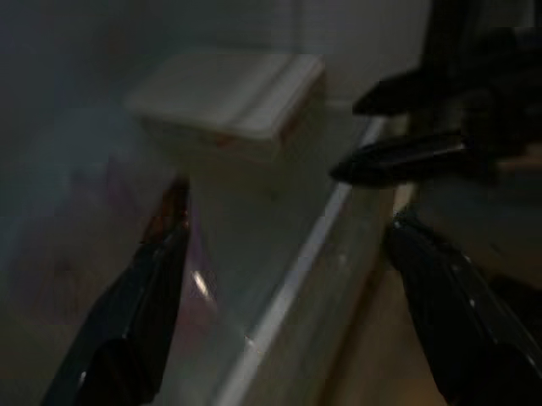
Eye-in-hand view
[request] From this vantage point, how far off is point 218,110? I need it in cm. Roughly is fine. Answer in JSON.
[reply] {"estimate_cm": 37}
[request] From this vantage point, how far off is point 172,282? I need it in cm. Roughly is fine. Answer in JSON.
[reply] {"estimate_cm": 9}
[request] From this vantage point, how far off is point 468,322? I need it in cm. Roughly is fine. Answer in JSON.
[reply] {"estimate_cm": 7}
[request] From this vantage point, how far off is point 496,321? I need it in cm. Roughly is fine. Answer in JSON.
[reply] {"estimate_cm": 6}
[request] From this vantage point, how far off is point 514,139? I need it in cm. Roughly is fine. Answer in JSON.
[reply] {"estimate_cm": 15}
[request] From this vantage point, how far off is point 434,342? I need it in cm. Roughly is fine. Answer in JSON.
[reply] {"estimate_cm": 8}
